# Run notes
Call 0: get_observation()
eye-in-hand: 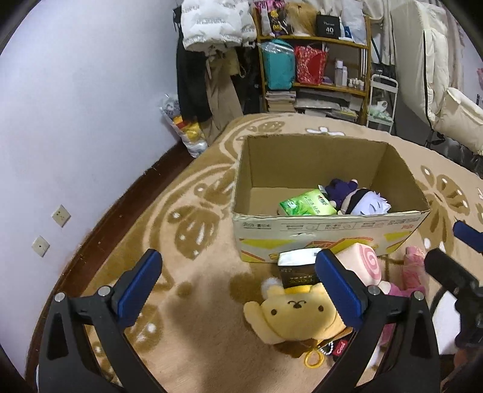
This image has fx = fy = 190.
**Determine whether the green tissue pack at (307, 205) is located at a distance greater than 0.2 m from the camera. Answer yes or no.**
yes

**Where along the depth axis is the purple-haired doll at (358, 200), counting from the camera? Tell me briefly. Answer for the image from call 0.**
Looks like 0.227 m.

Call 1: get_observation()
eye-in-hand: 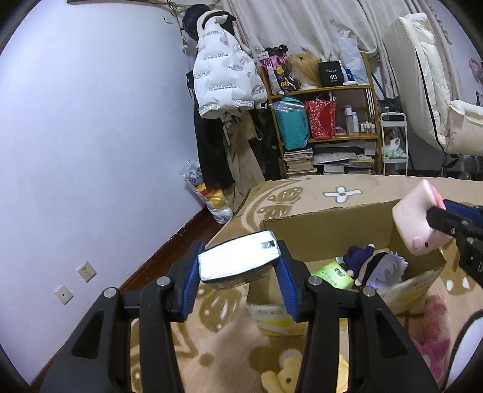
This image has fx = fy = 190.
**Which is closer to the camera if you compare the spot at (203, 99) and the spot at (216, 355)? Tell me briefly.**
Going with the spot at (216, 355).

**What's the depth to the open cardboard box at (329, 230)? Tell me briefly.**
Somewhere near 0.265 m.

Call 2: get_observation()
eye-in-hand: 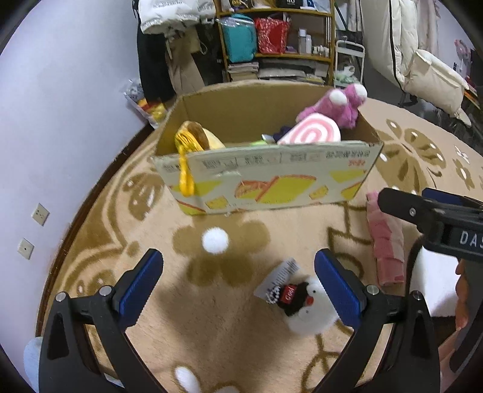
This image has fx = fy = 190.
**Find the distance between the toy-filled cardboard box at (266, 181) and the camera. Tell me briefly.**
Close to 0.195 m.

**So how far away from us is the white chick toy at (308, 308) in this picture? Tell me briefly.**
Roughly 0.137 m from the viewpoint.

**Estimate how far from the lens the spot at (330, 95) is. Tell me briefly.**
0.157 m, roughly.

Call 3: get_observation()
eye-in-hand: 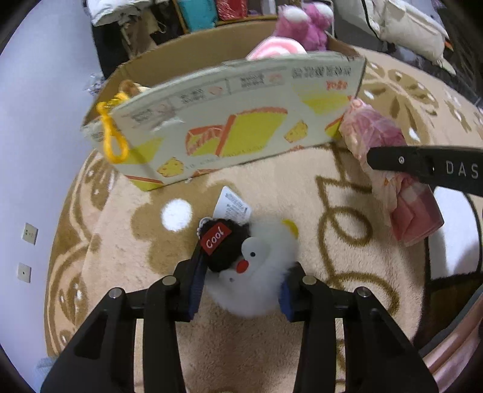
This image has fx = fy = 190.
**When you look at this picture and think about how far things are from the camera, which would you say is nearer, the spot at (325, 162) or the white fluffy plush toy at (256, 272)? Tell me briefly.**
Should be the white fluffy plush toy at (256, 272).

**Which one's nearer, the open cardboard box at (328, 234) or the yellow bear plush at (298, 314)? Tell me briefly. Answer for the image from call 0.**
Going with the yellow bear plush.

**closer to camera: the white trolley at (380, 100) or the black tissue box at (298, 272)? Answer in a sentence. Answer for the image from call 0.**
The nearer one is the black tissue box.

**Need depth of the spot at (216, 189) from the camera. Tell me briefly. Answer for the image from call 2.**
Around 0.201 m.

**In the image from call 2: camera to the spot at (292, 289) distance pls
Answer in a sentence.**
The spot at (292, 289) sits about 0.151 m away.

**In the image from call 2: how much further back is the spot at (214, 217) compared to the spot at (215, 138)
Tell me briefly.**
Close to 0.038 m.

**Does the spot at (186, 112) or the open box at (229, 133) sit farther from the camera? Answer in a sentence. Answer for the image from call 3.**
It would be the open box at (229, 133).

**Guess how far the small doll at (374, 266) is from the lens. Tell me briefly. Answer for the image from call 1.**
About 0.200 m.

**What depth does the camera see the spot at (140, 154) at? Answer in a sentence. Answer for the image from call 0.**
It's roughly 1.027 m from the lens.

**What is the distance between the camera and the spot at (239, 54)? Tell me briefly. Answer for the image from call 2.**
About 0.882 m from the camera.

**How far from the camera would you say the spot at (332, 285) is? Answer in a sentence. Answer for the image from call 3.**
I'd say 0.125 m.

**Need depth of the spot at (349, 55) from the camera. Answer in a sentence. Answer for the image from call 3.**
It's 0.110 m away.

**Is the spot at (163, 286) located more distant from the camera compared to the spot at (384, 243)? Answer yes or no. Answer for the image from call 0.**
yes

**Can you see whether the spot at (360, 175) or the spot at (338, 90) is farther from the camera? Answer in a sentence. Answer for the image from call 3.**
That would be the spot at (360, 175).

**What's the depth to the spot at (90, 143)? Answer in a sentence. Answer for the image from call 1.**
It's 0.703 m away.

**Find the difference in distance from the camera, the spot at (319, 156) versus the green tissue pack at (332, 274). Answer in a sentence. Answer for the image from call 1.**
The spot at (319, 156) is farther by 0.909 m.

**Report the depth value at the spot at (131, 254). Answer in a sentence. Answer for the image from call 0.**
I'd say 0.274 m.

